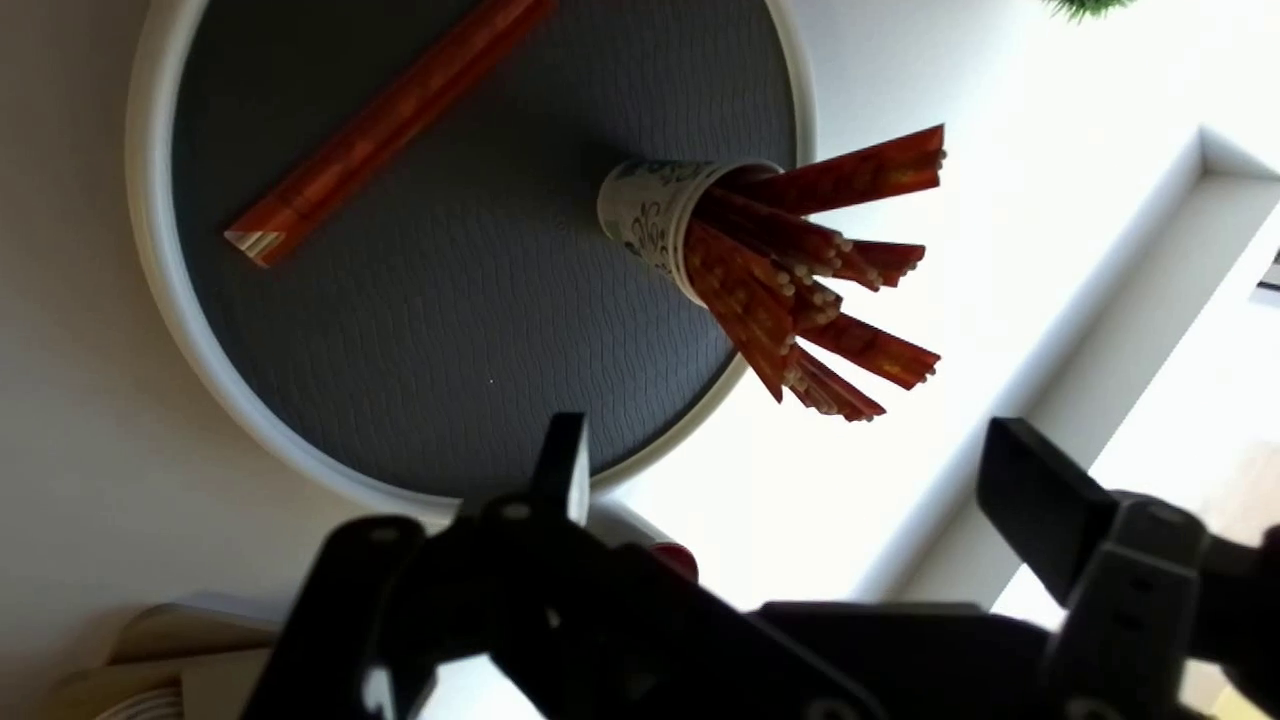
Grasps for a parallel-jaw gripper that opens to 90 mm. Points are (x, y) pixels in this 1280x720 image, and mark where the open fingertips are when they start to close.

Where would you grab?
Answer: [[757, 401], [834, 217]]

